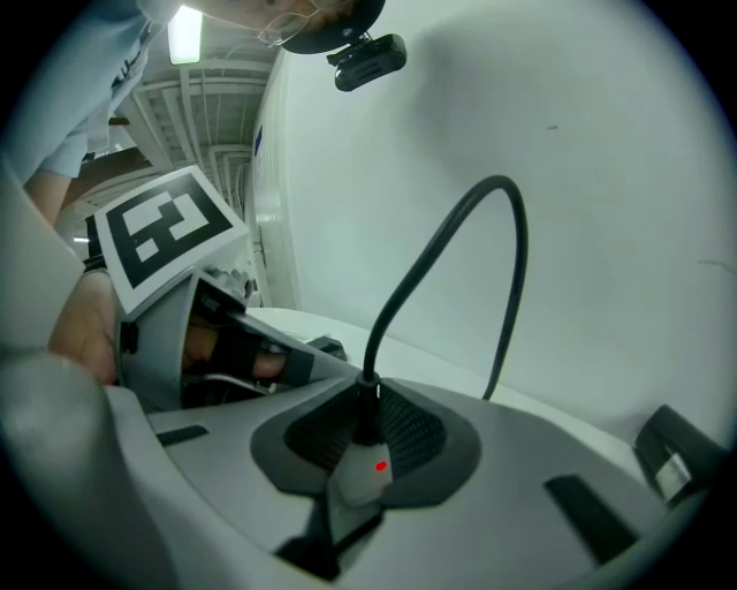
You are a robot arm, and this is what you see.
How far is the spot at [369, 388] from me, looking through this camera? A rough figure will do. -> 91 millimeters
